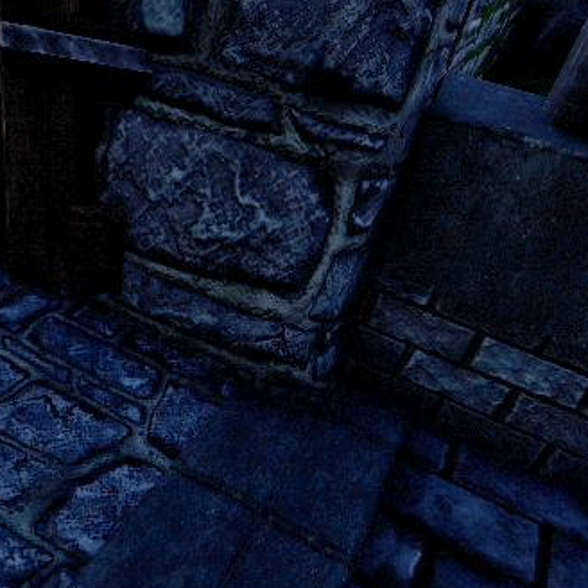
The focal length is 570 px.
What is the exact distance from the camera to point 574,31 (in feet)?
24.9

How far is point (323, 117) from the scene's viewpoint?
1.64 meters

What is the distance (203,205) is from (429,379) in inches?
41.4

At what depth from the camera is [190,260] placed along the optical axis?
6.49ft

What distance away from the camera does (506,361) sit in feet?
6.82

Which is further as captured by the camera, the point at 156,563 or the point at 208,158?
the point at 208,158

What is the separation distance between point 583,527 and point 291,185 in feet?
4.94

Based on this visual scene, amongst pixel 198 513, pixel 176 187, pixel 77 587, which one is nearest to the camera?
pixel 77 587

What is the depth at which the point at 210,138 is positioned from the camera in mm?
1780

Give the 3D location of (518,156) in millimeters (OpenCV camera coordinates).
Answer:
(629, -381, 1823)

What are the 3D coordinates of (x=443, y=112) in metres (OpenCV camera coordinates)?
(0.43, -0.53, 1.86)

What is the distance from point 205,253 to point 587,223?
1.14 meters

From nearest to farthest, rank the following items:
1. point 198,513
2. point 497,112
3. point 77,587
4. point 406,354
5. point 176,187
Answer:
point 77,587
point 198,513
point 176,187
point 497,112
point 406,354

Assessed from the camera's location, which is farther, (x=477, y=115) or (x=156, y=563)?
(x=477, y=115)

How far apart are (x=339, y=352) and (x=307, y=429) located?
38 centimetres

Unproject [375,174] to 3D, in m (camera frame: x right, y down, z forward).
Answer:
(0.22, -0.33, 1.73)

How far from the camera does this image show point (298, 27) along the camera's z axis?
1.58m

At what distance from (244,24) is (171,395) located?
3.83 feet

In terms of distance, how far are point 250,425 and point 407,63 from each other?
117cm

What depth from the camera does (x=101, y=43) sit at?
1705mm

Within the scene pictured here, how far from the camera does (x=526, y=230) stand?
1.89 metres

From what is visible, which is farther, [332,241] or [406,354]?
[406,354]

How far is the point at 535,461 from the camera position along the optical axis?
2186mm
